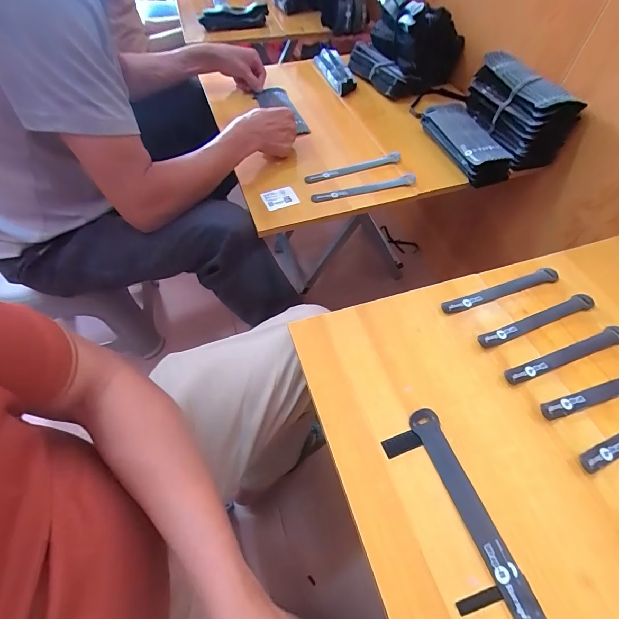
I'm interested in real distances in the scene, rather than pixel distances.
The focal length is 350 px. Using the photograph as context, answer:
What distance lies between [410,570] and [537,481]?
16.6 centimetres

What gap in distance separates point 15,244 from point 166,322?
2.277ft

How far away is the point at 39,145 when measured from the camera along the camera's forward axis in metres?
0.465

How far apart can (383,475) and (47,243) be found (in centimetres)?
62.4

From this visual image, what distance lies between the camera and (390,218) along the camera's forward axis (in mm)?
1192

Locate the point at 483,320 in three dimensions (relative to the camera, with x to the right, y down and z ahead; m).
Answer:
(0.242, 0.015, 0.481)

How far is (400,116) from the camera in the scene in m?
0.818

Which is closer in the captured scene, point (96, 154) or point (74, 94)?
point (74, 94)

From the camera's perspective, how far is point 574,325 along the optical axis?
1.571 feet

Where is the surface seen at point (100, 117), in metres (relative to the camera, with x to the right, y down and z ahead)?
(-0.268, -0.246, 0.444)

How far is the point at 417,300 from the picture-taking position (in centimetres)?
49.1

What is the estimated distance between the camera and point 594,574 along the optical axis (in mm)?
322

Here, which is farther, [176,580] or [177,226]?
[177,226]

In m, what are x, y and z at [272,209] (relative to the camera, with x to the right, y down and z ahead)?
(-0.067, -0.179, 0.617)

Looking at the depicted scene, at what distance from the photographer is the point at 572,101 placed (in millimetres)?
576

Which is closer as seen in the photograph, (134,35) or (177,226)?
(177,226)

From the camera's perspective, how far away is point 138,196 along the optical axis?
535 millimetres

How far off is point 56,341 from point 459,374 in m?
0.434

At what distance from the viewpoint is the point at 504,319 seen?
48.1 cm

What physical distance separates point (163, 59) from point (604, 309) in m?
0.963

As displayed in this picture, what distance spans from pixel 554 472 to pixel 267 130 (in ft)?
2.129

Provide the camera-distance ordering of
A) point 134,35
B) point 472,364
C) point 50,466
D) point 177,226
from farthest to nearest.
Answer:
point 134,35 > point 177,226 > point 472,364 > point 50,466

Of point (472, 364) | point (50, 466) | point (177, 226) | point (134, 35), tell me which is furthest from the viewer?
point (134, 35)
